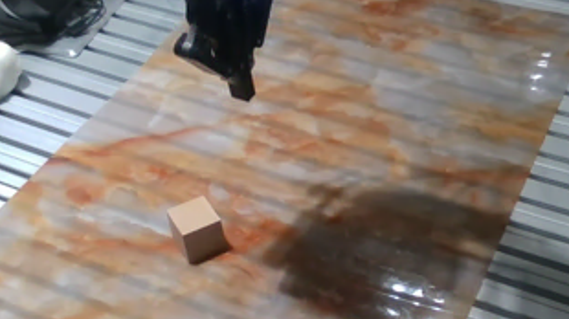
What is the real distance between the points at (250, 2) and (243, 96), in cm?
9.5
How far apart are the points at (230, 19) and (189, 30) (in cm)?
3.8
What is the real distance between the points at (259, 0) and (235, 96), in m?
0.093
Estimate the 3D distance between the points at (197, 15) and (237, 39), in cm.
4.8
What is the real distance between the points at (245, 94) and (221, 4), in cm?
10.0
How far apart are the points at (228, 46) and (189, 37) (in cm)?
4.5
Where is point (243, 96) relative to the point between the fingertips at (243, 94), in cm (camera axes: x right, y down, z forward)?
0.2, 0.4, -1.3
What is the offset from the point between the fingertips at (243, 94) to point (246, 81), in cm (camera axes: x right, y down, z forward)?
0.5, -1.1, -1.0
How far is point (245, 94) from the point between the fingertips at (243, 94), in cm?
1.7
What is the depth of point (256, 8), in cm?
81.0
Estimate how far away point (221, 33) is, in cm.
76.5
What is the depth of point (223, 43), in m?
0.786
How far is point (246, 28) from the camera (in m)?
0.785
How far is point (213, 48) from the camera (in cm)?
79.2
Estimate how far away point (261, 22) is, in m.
0.810
